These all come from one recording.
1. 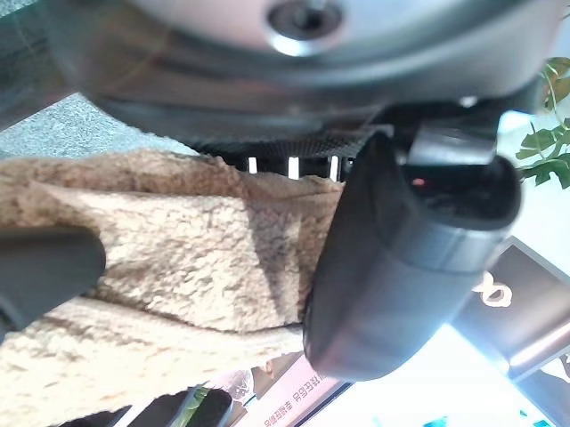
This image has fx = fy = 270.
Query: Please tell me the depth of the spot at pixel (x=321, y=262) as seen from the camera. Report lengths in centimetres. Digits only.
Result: 8.2
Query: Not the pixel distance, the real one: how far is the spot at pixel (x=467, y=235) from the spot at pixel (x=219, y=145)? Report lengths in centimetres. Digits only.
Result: 8.2
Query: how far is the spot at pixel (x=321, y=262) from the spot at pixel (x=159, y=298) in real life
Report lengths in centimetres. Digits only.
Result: 5.5
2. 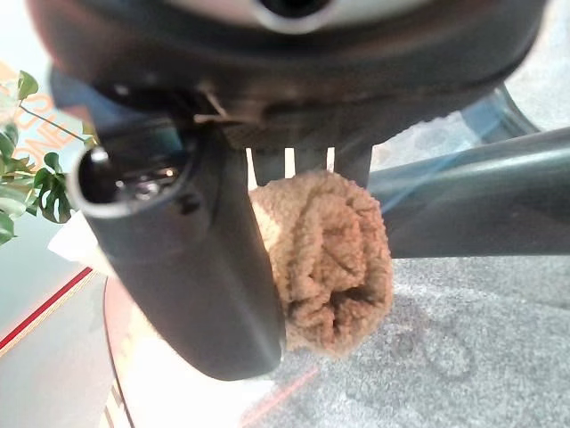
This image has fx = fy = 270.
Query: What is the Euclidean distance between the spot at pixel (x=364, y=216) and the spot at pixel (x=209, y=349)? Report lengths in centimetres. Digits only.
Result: 6.2
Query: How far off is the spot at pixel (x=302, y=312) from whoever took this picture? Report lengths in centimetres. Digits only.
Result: 8.5
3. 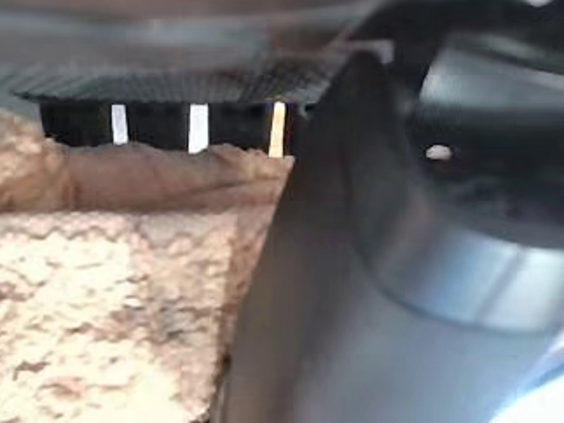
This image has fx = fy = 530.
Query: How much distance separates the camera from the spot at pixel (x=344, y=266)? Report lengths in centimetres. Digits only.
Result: 6.2
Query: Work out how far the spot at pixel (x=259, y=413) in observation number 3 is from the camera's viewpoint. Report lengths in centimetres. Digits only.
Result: 8.2
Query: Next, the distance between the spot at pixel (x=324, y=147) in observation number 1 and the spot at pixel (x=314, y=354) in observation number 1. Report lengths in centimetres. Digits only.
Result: 6.8
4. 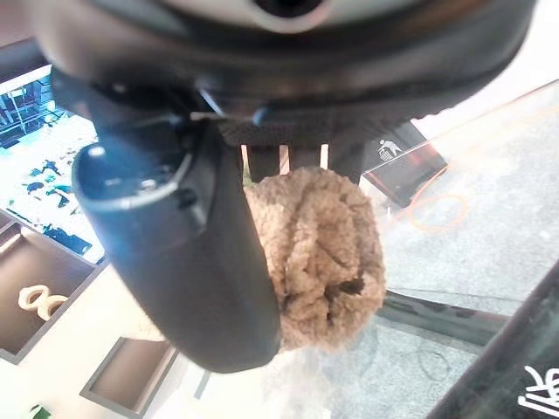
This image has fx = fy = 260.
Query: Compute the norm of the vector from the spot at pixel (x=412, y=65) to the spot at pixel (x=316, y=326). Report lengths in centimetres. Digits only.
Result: 7.3
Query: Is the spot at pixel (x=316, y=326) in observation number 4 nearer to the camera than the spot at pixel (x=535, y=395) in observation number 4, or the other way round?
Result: spot at pixel (x=316, y=326) in observation number 4
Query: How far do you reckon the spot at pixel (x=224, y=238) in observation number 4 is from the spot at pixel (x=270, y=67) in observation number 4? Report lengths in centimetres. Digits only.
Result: 3.7
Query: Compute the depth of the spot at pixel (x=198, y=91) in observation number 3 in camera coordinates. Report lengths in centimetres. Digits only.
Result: 8.9
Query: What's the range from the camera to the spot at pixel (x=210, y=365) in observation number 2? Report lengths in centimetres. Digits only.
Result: 7.9
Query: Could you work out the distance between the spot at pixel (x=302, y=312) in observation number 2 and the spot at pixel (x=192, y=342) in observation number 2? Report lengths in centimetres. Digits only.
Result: 3.3
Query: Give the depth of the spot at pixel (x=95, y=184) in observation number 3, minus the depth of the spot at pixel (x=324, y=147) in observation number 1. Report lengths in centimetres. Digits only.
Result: 3.5
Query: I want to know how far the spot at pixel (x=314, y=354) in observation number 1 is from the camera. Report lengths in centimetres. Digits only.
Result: 9.2
